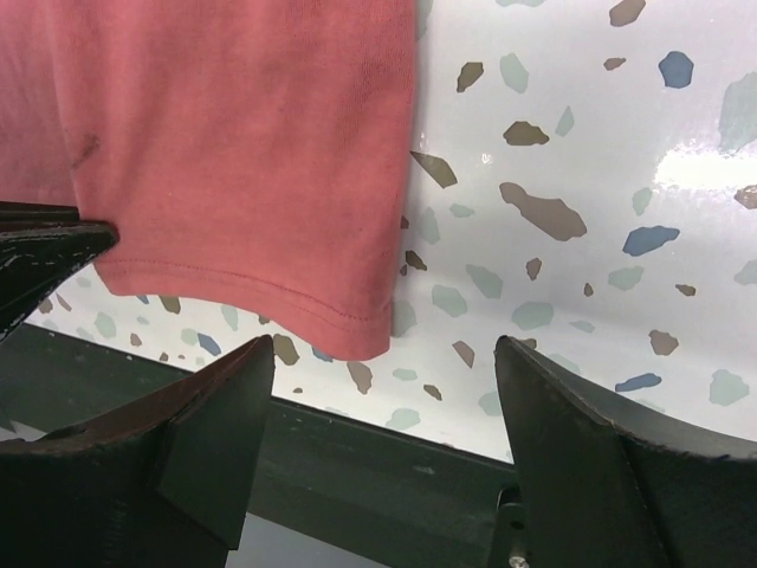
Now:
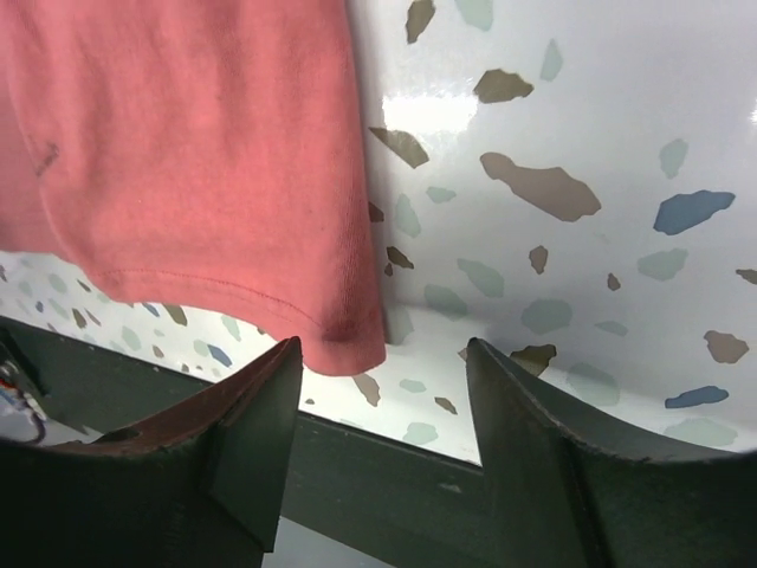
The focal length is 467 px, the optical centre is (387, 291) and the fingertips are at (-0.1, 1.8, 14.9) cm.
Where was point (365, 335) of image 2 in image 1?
[378, 326]
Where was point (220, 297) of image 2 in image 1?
[233, 289]
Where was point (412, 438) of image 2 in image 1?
[394, 423]
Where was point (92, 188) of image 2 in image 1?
[130, 178]
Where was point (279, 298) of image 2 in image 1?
[299, 291]
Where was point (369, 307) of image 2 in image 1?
[386, 301]
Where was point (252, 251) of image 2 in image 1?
[279, 247]
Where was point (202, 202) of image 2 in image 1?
[236, 200]
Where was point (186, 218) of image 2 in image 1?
[216, 213]
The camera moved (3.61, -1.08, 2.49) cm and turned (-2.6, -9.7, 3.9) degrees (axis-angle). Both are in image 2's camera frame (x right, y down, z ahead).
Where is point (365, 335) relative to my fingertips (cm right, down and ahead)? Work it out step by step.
Match in image 1: (378, 326)
Lens distortion: small
With the camera's turn undone = (378, 326) rotated by (2.6, 9.7, -3.9) degrees = (459, 303)
Parallax in x = 459 − 365 = 94 px
Pixels from centre = 459 − 387 = 72 px
Depth = (focal length × move right − pixels from centre × move ahead) / parallax = (467 × 3.61 − 72 × 2.49) / 94 = (1685.87 − 179.28) / 94 = 1506.59 / 94 = 16.0 cm
Right of the camera = (x − centre x) × depth / focal length = (365 − 387) × 16.0 / 467 = -0.8 cm
Down from the camera = (y − centre y) × depth / focal length = (335 − 291) × 16.0 / 467 = 1.5 cm
Offset = (right, down, depth) − fingertips = (-0.8, 1.5, 16.0) − (-0.1, 1.8, 14.9) = (-0.7, -0.3, 1.1) cm
Between the fingers? maybe
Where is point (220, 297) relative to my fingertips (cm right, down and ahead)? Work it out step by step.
Match in image 1: (233, 289)
Lens distortion: small
With the camera's turn undone = (233, 289) rotated by (2.6, 9.7, -3.9) degrees = (316, 276)
Parallax in x = 316 − 220 = 96 px
Pixels from centre = 316 − 387 = -71 px
Depth = (focal length × move right − pixels from centre × move ahead) / parallax = (467 × 3.61 − (-71) × 2.49) / 96 = (1685.87 − (-176.79)) / 96 = 1862.66 / 96 = 19.4 cm
Right of the camera = (x − centre x) × depth / focal length = (220 − 387) × 19.4 / 467 = -6.9 cm
Down from the camera = (y − centre y) × depth / focal length = (297 − 291) × 19.4 / 467 = 0.2 cm
Offset = (right, down, depth) − fingertips = (-6.9, 0.2, 19.4) − (-0.1, 1.8, 14.9) = (-6.8, -1.6, 4.5) cm
Between the fingers? no
